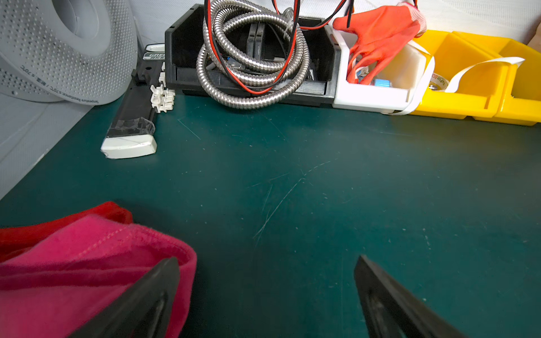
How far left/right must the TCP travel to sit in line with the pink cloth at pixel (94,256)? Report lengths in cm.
left: 10.7 centimeters
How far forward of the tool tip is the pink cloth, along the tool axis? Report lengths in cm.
1.8 centimeters
